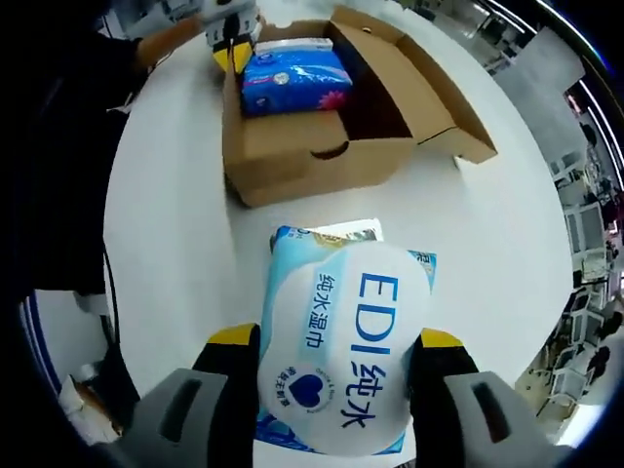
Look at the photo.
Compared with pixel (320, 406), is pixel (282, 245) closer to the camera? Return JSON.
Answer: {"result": false}
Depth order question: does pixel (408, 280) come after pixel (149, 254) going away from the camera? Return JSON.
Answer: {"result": false}
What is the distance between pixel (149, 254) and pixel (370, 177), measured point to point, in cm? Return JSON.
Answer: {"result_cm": 37.8}
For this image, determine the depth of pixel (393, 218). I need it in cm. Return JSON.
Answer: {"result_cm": 30.9}
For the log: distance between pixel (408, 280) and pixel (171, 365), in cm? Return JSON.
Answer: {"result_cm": 37.0}
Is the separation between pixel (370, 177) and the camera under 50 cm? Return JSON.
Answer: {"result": true}
